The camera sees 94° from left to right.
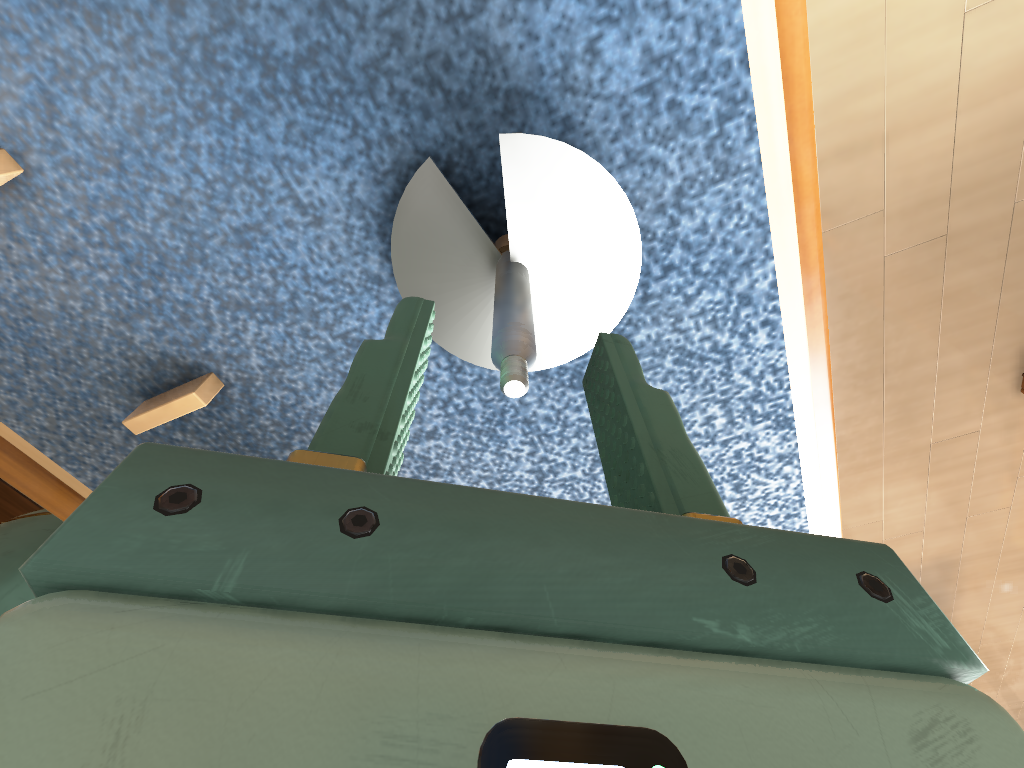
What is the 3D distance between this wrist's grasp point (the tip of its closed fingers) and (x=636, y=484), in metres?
0.07

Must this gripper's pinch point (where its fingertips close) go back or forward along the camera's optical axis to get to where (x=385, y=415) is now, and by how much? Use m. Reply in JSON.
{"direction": "back", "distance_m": 0.057}

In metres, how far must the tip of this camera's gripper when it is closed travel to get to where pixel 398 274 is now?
0.09

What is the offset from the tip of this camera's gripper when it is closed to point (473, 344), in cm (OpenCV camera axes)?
(-1.9, -0.6, 7.7)

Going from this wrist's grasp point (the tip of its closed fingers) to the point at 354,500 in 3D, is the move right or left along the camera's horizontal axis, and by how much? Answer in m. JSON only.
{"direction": "left", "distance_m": 0.020}

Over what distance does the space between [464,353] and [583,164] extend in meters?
0.10

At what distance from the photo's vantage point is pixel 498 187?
0.21 m

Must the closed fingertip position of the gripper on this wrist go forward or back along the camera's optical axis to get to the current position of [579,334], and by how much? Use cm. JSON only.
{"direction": "forward", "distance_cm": 6.8}

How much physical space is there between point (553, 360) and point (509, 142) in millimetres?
100

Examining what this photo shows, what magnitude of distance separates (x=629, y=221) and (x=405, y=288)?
0.335 feet

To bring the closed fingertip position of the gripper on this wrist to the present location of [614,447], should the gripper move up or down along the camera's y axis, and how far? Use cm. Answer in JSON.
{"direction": "down", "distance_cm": 2.9}

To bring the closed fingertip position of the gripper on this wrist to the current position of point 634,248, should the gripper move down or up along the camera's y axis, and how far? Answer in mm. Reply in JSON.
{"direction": "up", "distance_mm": 42}

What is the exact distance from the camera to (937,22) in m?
0.93

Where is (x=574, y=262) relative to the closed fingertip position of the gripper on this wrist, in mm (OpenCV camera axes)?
(26, -37, 44)

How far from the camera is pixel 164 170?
20.2 cm

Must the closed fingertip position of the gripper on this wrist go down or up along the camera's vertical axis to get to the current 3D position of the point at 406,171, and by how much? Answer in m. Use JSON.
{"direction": "up", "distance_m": 0.078}

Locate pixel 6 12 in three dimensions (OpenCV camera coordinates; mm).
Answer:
(-183, -135, 172)

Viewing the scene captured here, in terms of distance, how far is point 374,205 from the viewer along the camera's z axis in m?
0.21

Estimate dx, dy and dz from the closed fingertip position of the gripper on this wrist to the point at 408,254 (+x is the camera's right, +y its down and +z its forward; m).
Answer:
(-0.046, -0.044, 0.058)

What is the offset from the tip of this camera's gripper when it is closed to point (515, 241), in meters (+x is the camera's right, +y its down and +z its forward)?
(0.001, -0.043, 0.036)
